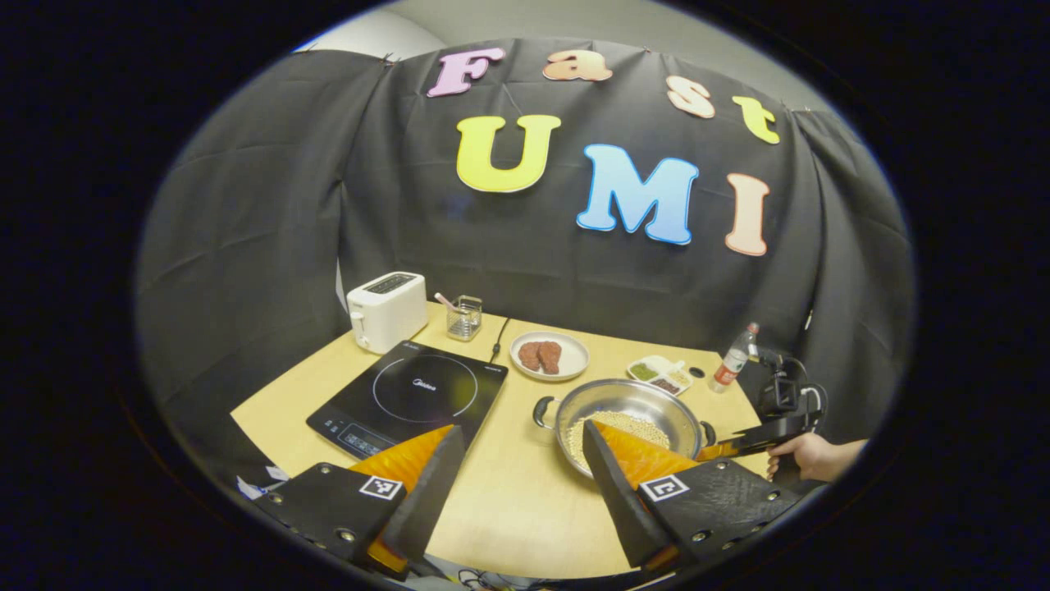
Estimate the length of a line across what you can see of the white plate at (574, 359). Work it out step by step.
Physical span ≈ 21.3 cm
Edge pixels: (510, 356), (588, 356)
Span in pixels = 588 - 510 = 78 px
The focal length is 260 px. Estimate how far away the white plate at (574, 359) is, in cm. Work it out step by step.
Distance = focal length * physical span / span in pixels = 260 * 21.3 / 78 = 71.0 cm
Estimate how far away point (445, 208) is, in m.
0.82
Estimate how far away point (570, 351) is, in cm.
71.3
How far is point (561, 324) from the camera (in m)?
0.89
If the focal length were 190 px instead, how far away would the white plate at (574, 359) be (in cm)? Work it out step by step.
Distance = focal length * physical span / span in pixels = 190 * 21.3 / 78 = 51.9 cm
